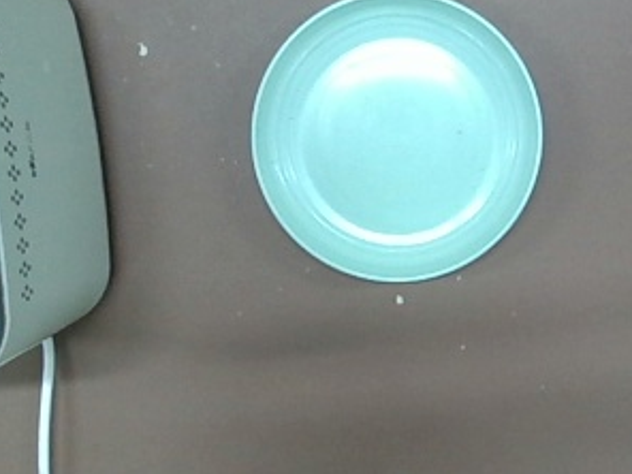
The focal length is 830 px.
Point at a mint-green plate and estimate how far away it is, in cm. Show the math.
Position in the image: (396, 118)
Edges: (253, 135), (541, 135)
Span in pixels = 541 - 253 = 288 px
True span ≈ 19.8 cm
Depth = focal length × true span / span in pixels = 830 × 19.8 / 288 = 57.1 cm
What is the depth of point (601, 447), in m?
0.62
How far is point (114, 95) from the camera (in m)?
0.58
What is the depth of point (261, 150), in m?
0.57
